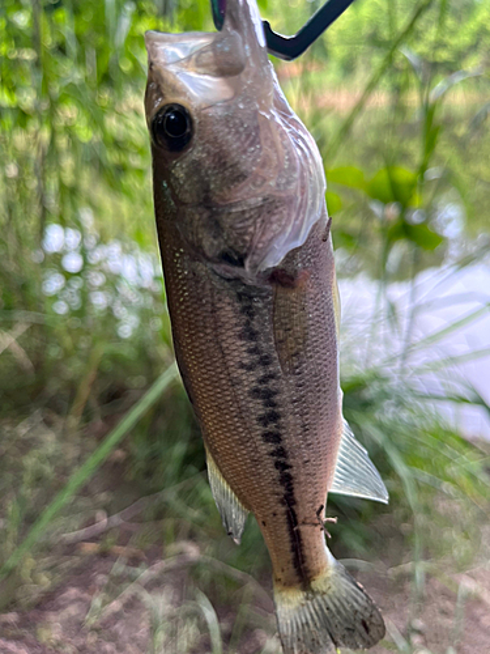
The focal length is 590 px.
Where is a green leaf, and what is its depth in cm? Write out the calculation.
Pixel: (416, 234)
Edges: (390, 228), (442, 241)
Size in the image = √((442 − 390)² + (241 − 228)²) = 54 px
Physical size ≈ 6.0 cm
Depth = focal length × physical size ÷ size in the image = 590 × 6.0 ÷ 54 = 65.6 cm
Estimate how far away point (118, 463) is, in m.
0.817
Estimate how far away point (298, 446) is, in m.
0.346
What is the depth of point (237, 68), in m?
0.306
